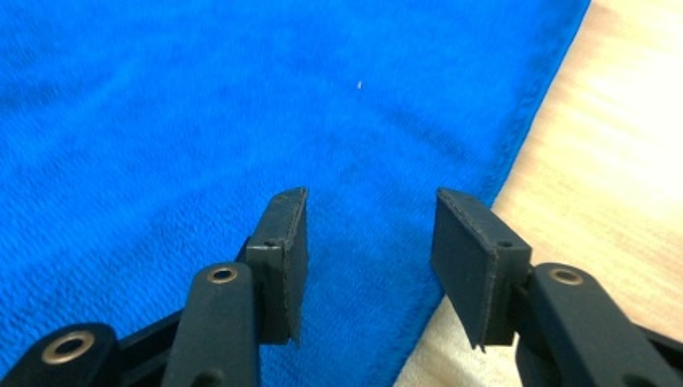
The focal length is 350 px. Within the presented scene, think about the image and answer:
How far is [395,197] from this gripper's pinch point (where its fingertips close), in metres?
0.020

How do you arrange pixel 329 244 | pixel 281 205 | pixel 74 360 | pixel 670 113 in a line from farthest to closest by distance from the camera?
pixel 670 113 → pixel 329 244 → pixel 281 205 → pixel 74 360

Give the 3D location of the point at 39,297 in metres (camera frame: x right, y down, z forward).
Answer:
(-0.081, 0.028, 0.094)

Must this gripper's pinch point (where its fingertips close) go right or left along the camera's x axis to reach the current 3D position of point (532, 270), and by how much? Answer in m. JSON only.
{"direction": "right", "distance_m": 0.028}

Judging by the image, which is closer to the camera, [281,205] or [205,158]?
[281,205]

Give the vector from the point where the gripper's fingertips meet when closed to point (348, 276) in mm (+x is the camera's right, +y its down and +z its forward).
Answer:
(-6, 21, 2)

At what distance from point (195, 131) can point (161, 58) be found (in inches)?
1.94

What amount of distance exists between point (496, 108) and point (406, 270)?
0.271 ft

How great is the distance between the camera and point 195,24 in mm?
175

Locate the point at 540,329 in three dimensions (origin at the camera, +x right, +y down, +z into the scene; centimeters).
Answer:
(3.5, 2.4, 6.1)

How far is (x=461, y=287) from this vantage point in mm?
80

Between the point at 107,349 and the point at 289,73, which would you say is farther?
the point at 289,73

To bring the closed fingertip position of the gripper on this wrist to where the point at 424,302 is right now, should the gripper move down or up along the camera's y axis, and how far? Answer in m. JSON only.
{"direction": "down", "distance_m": 0.028}

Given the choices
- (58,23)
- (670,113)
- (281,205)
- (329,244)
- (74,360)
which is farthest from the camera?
(58,23)

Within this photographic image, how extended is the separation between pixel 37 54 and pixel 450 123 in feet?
0.632

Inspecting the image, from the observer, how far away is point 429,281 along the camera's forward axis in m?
0.110

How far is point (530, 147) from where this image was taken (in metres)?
0.139

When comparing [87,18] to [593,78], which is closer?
[593,78]

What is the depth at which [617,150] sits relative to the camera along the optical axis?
138 mm

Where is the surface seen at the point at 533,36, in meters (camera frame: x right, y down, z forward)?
(0.095, -0.077, 0.170)

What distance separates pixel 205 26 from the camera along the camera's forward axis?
6.88 inches

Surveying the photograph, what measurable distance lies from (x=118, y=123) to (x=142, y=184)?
3.4 centimetres

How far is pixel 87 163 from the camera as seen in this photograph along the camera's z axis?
13.5 cm

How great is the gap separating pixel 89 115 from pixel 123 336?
0.103 meters

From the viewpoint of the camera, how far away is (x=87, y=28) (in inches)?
6.85

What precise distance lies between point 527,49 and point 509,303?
0.473 feet

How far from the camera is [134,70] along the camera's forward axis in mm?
159
